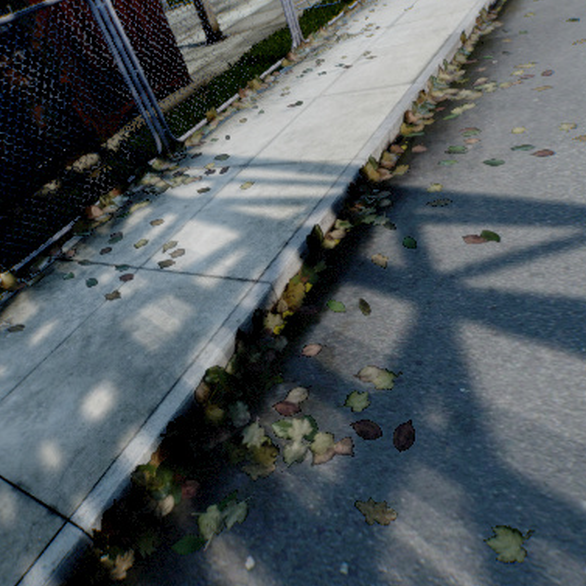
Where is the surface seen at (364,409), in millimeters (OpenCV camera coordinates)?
(391, 639, 2836)

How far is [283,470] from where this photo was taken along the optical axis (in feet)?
8.84

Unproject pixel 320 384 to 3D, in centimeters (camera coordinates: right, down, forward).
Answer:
(16, 55, 306)

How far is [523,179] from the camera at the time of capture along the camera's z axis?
4.07 meters

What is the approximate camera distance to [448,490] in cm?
237

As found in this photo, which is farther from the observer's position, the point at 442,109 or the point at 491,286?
the point at 442,109

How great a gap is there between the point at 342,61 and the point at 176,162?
3.35m

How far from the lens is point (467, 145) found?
478cm

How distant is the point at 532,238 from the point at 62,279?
4.12 m

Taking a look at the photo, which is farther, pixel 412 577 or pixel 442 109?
pixel 442 109

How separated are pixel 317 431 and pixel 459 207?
2249 mm

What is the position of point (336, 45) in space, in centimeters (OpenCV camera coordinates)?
(75, -437, 853)

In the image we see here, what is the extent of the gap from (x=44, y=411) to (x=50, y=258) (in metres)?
2.23

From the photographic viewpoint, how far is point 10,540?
2.62 m

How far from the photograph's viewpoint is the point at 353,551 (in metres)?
2.29

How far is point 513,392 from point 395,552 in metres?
1.01

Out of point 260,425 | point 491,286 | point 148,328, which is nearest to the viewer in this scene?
point 260,425

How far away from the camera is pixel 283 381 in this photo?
10.4ft

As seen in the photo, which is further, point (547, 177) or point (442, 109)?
point (442, 109)

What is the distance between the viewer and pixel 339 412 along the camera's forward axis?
287 centimetres

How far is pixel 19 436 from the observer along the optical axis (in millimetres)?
3218

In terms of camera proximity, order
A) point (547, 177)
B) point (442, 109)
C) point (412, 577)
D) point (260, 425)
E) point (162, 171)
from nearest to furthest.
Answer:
point (412, 577) < point (260, 425) < point (547, 177) < point (442, 109) < point (162, 171)

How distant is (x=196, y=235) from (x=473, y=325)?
2.63 meters
